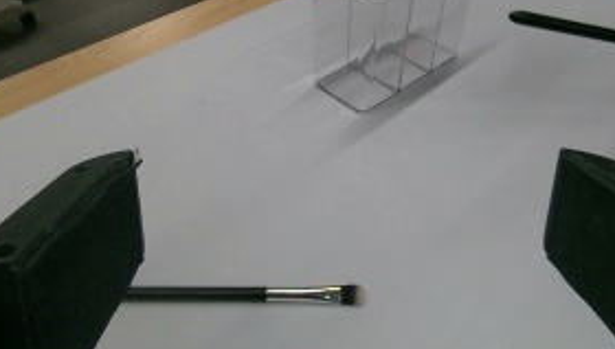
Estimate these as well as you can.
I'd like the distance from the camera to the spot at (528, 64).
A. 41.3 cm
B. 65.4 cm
A
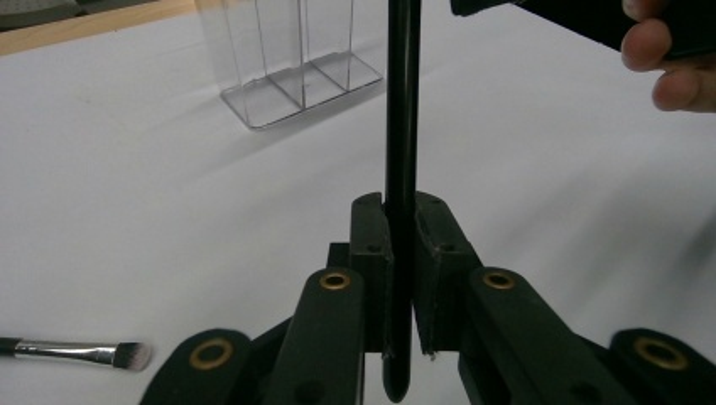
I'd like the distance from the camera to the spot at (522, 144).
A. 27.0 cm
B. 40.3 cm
A
